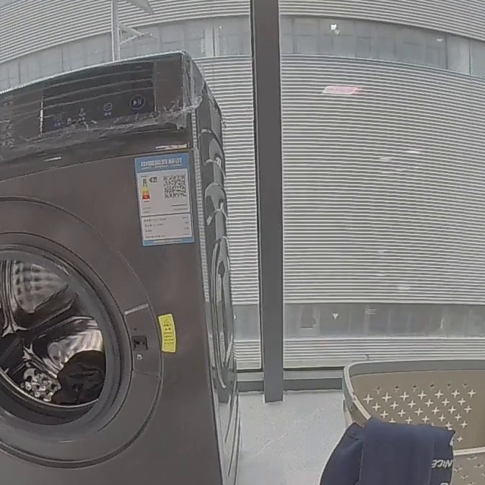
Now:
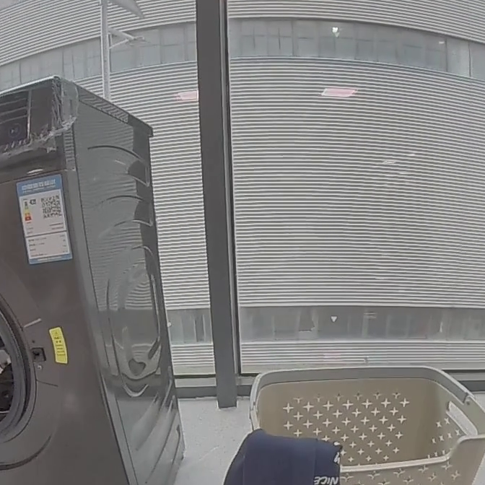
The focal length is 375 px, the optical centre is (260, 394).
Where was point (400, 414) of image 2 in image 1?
[466, 404]
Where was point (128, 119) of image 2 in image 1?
[214, 104]
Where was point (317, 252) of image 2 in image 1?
[361, 249]
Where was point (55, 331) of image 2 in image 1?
[164, 318]
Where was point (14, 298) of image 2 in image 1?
[117, 282]
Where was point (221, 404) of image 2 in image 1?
[268, 399]
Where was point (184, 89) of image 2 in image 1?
[235, 83]
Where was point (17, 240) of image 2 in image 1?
[130, 220]
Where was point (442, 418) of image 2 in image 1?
out of view
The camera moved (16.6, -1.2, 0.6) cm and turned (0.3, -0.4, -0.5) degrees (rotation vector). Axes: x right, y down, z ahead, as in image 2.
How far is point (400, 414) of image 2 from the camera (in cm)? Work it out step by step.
Match in image 1: (466, 404)
Lens distortion: too large to triangulate
Estimated depth ≈ 75.0 cm
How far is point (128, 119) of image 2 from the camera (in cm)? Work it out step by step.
Match in image 1: (214, 104)
Lens distortion: too large to triangulate
Estimated depth ≈ 56.1 cm
